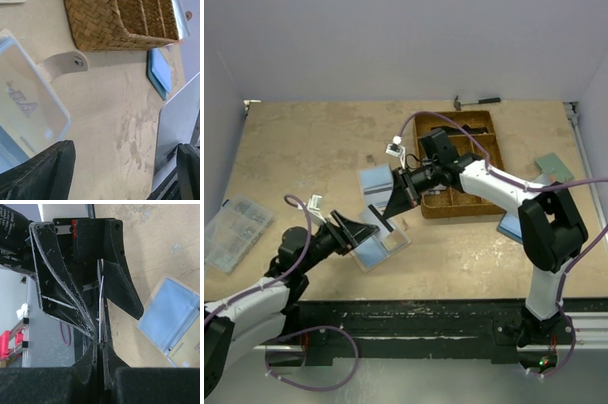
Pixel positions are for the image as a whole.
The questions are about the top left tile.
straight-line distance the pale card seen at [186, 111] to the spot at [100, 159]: 22.0 centimeters
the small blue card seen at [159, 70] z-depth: 52.5 centimeters
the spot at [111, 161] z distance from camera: 35.4 centimeters
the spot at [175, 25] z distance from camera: 49.4 centimeters
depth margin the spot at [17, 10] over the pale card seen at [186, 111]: 12.8 centimeters
